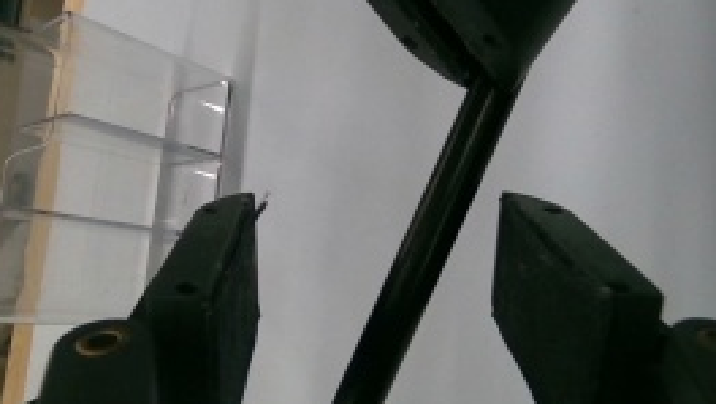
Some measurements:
> How far away does the spot at [204, 82] sit from the point where this was shot? Roughly is fine.
Around 29 cm.
> which one is more distant the spot at [196, 359] or the spot at [313, 399]
The spot at [313, 399].
> The spot at [353, 269] is less than 44 cm from camera, true? Answer yes or no.
Yes.
> So how far is the spot at [204, 82] from the spot at [646, 150]? Roughly is fine.
Around 20 cm.
> Compare the spot at [432, 101] with the spot at [646, 150]: which one is closer to the camera?
The spot at [646, 150].
> What's the distance from my viewpoint to the spot at [378, 1]? Roughly is fine.
Around 9 cm.
> In the actual world, the spot at [353, 269] is how far from the spot at [313, 399]? Roughly is fine.
Around 5 cm.
